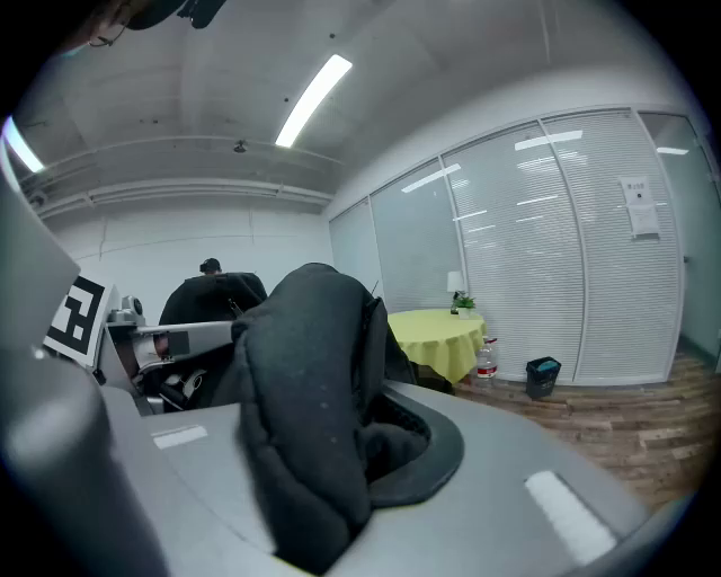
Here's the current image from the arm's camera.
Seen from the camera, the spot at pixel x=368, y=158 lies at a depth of 2.299 meters.
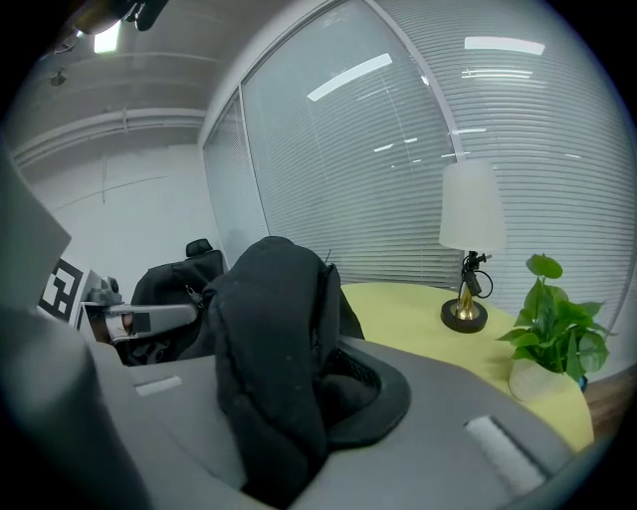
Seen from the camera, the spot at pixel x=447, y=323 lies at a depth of 0.327 meters.
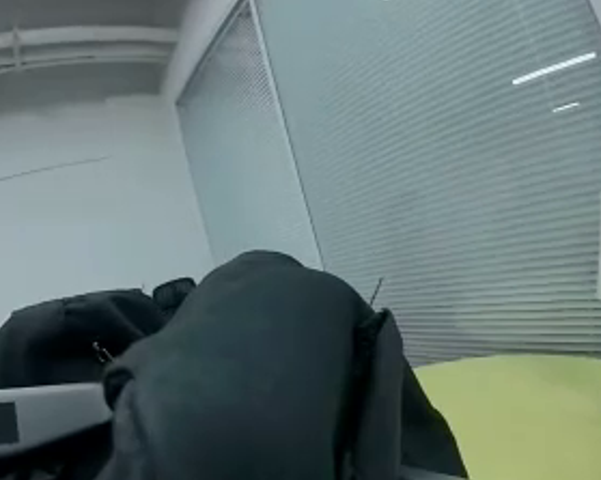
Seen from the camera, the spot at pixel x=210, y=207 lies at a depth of 2.130 meters.
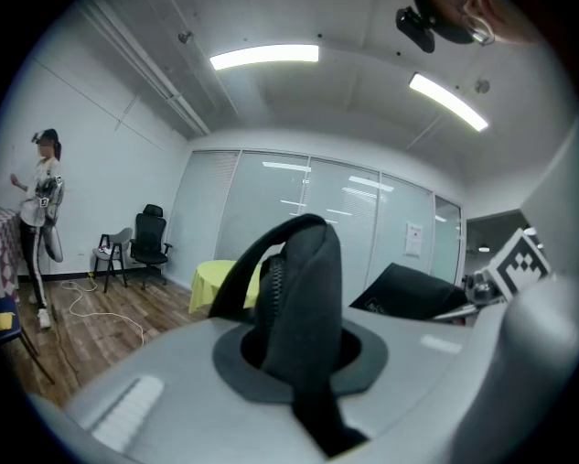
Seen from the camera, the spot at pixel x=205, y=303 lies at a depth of 0.858 meters.
